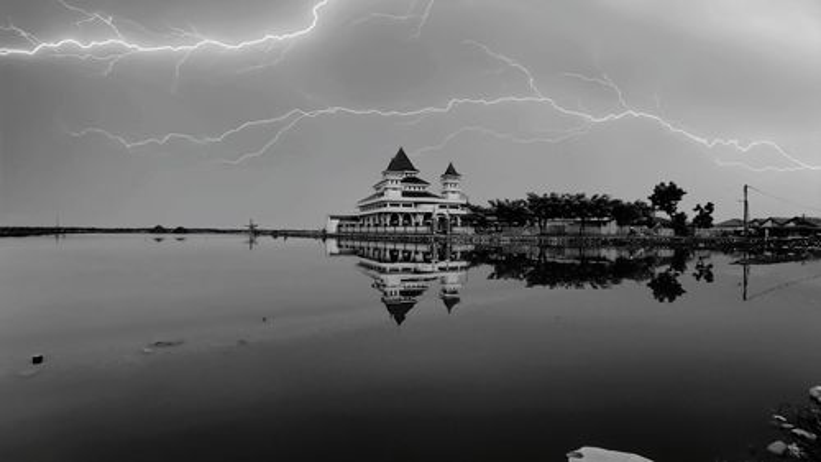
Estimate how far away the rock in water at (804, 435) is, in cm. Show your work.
Endpoints: (792, 430), (817, 438)
Real size ~ 35.4 cm
Size in the image = sqrt((817 - 792)**2 + (438 - 430)**2) = 26 px
Focal length ~ 520 px
Distance from the camera = focal length * real size / size in the image = 520 * 35.4 / 26 = 708.0 cm
